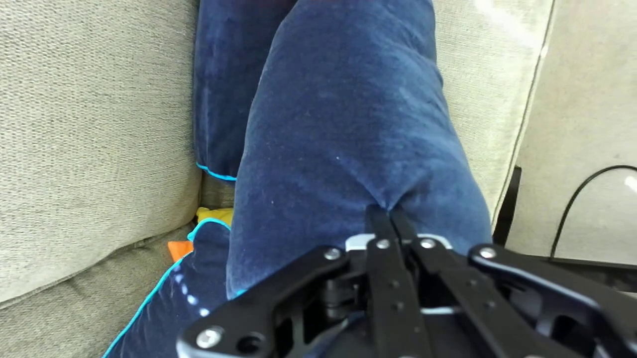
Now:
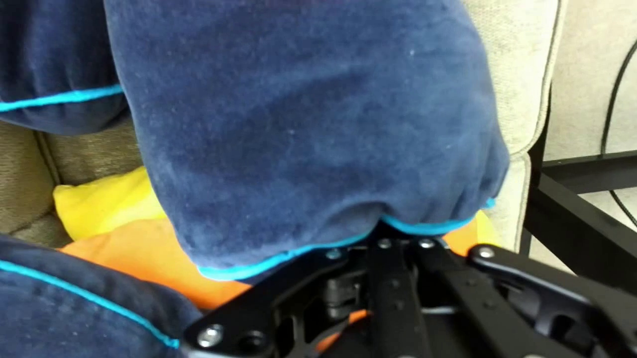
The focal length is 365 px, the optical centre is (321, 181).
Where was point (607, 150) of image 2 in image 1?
[555, 255]
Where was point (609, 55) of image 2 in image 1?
[564, 186]
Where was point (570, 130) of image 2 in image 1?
[529, 233]
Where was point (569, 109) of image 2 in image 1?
[530, 218]
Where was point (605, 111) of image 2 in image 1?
[557, 225]
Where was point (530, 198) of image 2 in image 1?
hidden
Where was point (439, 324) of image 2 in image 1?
on the gripper
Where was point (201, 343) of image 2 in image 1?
on the gripper
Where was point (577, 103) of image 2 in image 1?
[537, 215]
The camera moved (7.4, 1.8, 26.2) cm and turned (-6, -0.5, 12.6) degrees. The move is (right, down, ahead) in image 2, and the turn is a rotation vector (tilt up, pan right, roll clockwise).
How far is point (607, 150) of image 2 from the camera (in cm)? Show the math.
Match in image 1: (555, 255)
Lens distortion: small
Without the rotation = (555, 255) rotated by (6, 0.5, -12.6) degrees = (564, 164)
Disparity in x = 564 - 607 = -43 px
Pixels from centre = 564 - 321 = 243 px
Depth = (focal length * move right - pixels from centre * move ahead) / disparity = (365 * 7.4 - 243 * 26.2) / (-43) = (2701 - 6366.6) / (-43) = -3665.6 / (-43) = 85.2 cm
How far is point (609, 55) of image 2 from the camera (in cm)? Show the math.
Match in image 1: (564, 186)
Lens distortion: small
Without the rotation = (564, 186) rotated by (6, 0.5, -12.6) degrees = (562, 93)
Disparity in x = 562 - 609 = -47 px
Pixels from centre = 562 - 321 = 241 px
Depth = (focal length * move right - pixels from centre * move ahead) / disparity = (365 * 7.4 - 241 * 26.2) / (-47) = (2701 - 6314.2) / (-47) = -3613.2 / (-47) = 76.9 cm
